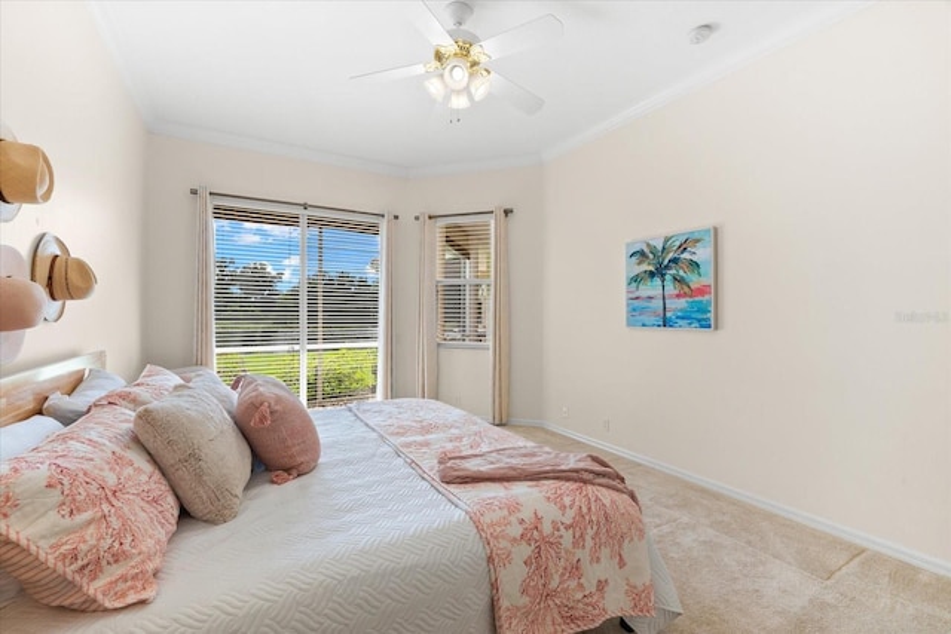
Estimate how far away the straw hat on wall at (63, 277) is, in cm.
176.4
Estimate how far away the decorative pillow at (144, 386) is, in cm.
178.7
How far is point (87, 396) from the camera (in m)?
1.684
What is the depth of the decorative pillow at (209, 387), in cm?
192.1
